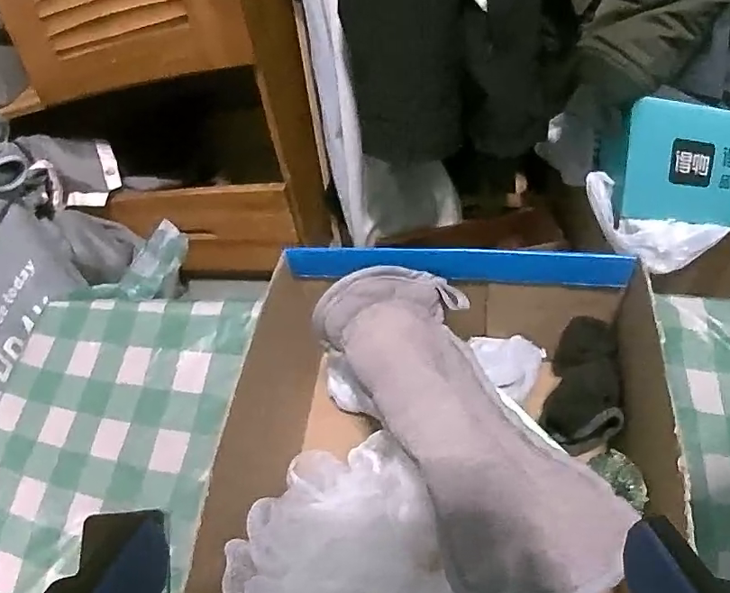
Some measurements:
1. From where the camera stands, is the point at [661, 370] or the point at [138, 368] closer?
The point at [661, 370].
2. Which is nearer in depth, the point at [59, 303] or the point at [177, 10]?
The point at [59, 303].
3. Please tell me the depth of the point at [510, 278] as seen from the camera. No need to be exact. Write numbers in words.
Thirty-three centimetres.
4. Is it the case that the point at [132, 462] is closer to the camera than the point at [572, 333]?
No.
